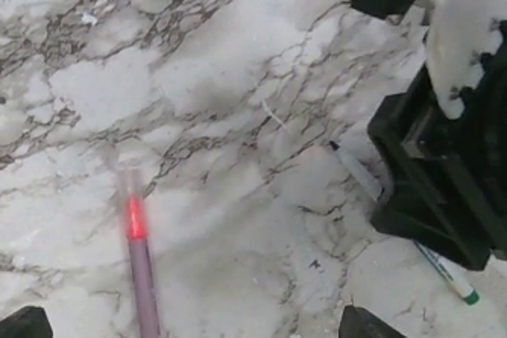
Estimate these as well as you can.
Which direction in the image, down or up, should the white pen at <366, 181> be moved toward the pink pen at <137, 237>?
Down.
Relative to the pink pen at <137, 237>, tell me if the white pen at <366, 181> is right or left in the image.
Right.
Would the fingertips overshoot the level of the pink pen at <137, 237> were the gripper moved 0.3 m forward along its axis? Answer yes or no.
Yes.
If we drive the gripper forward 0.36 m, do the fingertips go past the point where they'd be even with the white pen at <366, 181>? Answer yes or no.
Yes.
